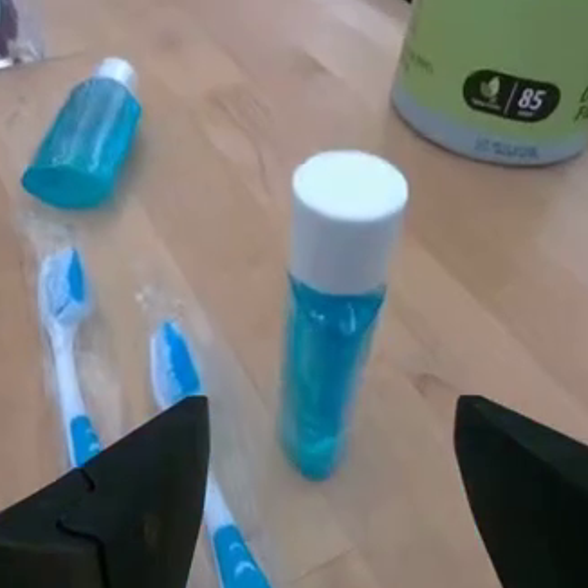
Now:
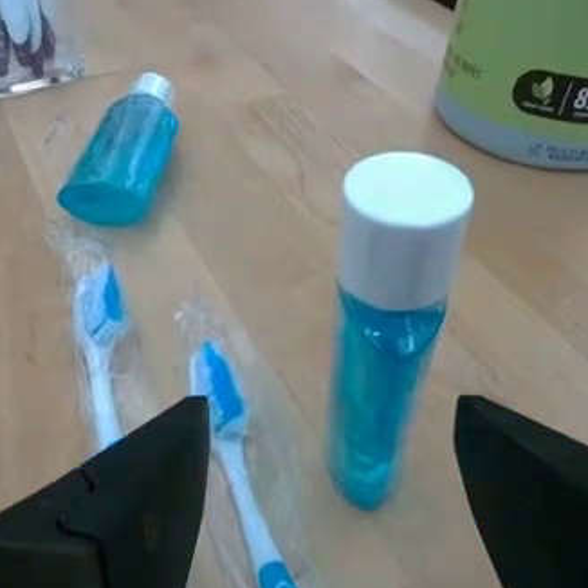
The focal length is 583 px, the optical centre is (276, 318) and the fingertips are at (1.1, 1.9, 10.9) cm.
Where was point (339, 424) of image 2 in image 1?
[290, 400]
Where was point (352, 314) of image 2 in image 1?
[301, 299]
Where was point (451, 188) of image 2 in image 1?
[390, 186]
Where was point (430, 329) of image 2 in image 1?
[369, 313]
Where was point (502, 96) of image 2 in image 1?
[453, 93]
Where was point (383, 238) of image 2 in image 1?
[327, 231]
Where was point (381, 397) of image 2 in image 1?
[324, 375]
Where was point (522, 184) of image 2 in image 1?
[469, 177]
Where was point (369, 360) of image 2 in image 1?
[315, 341]
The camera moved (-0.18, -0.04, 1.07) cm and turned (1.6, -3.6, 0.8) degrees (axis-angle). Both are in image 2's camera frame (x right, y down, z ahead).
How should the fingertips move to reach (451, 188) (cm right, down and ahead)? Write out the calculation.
Match in image 1: (390, 186)
Lens distortion: small
Without the rotation = (390, 186) rotated by (-1.6, 3.6, -0.8) degrees = (426, 199)
Shift in x = 426 - 451 = -25 px
Pixels from centre = 426 - 276 = 150 px
Depth = (focal length · move right - pixels from centre · move ahead) / shift = (583 · (-0.18) - 150 · 1.07) / (-25) = (-104.94 - 160.5) / (-25) = -265.44 / (-25) = 10.6 cm
Right of the camera = (x - centre x) · depth / focal length = (451 - 276) · 10.6 / 583 = 3.2 cm
Down from the camera = (y - centre y) · depth / focal length = (188 - 318) · 10.6 / 583 = -2.4 cm
Offset = (right, down, depth) - fingertips = (3.2, -2.4, 10.6) - (1.1, 1.9, 10.9) = (2.1, -4.3, -0.3) cm
Between the fingers? no
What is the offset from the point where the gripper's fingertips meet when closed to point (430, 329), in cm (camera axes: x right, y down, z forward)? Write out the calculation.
Match in image 1: (369, 313)
Lens distortion: small
Without the rotation = (369, 313) rotated by (-1.6, 3.6, -0.8) degrees = (407, 328)
Shift in x = 407 - 430 = -23 px
Pixels from centre = 407 - 276 = 131 px
Depth = (focal length · move right - pixels from centre · move ahead) / shift = (583 · (-0.18) - 131 · 1.07) / (-23) = (-104.94 - 140.17) / (-23) = -245.11 / (-23) = 10.7 cm
Right of the camera = (x - centre x) · depth / focal length = (430 - 276) · 10.7 / 583 = 2.8 cm
Down from the camera = (y - centre y) · depth / focal length = (329 - 318) · 10.7 / 583 = 0.2 cm
Offset = (right, down, depth) - fingertips = (2.8, 0.2, 10.7) - (1.1, 1.9, 10.9) = (1.7, -1.7, -0.2) cm
Between the fingers? maybe
